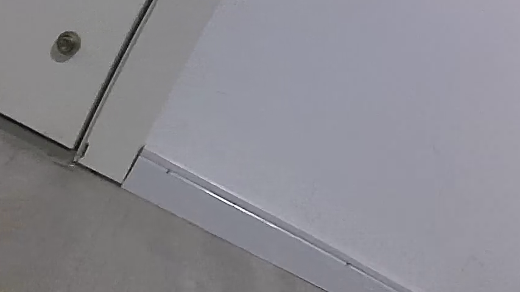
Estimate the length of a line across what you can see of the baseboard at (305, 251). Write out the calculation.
Actual size: about 5.7 cm
Edges: (294, 274), (313, 238)
Size in the image = sqrt((313 - 294)^2 + (274 - 238)^2) = 41 px
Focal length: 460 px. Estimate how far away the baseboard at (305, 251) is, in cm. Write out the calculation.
Depth = focal length * actual size / size in the image = 460 * 5.7 / 41 = 64.0 cm
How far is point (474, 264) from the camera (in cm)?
64.3
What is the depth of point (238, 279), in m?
0.542
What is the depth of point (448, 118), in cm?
56.3
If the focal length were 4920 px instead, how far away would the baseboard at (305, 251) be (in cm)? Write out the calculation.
Depth = focal length * actual size / size in the image = 4920 * 5.7 / 41 = 684.0 cm
